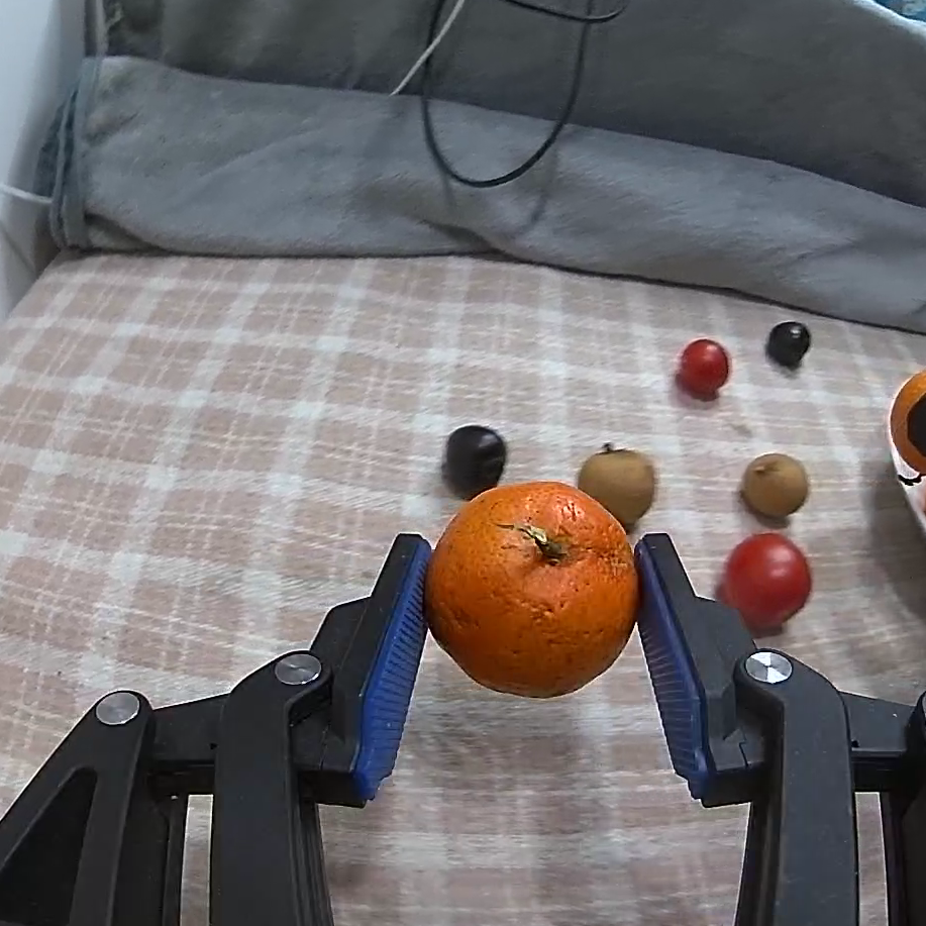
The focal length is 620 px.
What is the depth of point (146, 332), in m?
0.239
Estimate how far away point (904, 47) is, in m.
0.300
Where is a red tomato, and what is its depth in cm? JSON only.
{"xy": [766, 569], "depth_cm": 18.8}
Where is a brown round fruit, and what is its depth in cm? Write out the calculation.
Position in the image: (621, 478)
Endpoints: (592, 455), (651, 505)
Size in pixels = sqrt((651 - 592)^2 + (505 - 455)^2) = 77 px
Actual size: about 2.8 cm
Distance = focal length * actual size / size in pixels = 620 * 2.8 / 77 = 22.5 cm
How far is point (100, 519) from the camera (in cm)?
17.2
